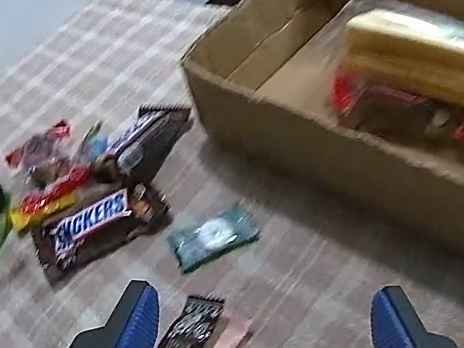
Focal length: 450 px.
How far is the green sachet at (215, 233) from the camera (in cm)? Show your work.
True span ~ 4.6 cm
Edges: (173, 254), (250, 217)
Span in the image = sqrt((250 - 173)**2 + (254 - 217)**2) = 85 px
Depth = focal length * true span / span in the image = 450 * 4.6 / 85 = 24.4 cm
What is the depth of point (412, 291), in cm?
20.1
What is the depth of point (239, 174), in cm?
26.5
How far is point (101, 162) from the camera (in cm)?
25.4
